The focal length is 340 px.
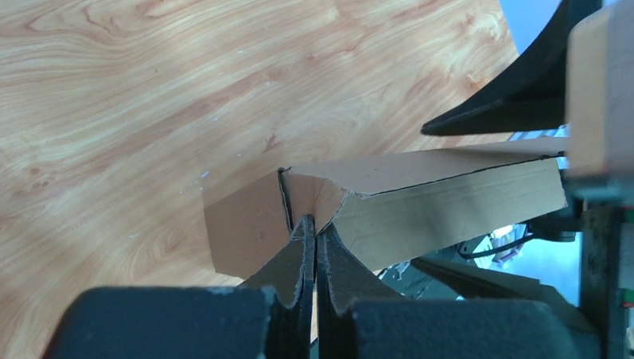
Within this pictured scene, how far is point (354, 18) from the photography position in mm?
422

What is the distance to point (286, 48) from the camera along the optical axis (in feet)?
1.22

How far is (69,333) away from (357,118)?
0.40 meters

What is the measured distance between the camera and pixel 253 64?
352 millimetres

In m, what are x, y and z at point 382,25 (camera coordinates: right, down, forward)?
(0.085, -0.199, 0.446)

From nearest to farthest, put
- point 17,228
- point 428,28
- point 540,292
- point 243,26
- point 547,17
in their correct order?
1. point 540,292
2. point 17,228
3. point 243,26
4. point 428,28
5. point 547,17

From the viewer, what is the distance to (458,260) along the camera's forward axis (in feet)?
1.59

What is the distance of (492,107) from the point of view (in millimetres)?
167

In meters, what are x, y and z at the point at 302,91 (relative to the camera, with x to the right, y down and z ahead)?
(-0.016, -0.097, 0.379)

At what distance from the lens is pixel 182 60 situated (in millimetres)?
317

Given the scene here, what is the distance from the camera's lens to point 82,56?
0.28 metres

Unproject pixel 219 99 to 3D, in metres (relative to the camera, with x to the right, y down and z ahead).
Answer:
(-0.094, -0.077, 0.332)

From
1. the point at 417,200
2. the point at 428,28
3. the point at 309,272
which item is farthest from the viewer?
the point at 428,28

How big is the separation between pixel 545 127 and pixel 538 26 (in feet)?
1.90

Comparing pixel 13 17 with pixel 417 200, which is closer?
pixel 417 200

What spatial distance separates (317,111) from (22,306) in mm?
308

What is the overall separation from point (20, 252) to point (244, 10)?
28.6cm

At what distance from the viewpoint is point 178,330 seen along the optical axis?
0.03 m

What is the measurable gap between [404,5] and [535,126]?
13.75 inches

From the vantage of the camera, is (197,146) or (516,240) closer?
(197,146)

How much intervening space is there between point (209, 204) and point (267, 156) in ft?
0.25

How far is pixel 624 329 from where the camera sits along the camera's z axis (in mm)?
103

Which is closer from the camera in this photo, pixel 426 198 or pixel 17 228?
pixel 426 198
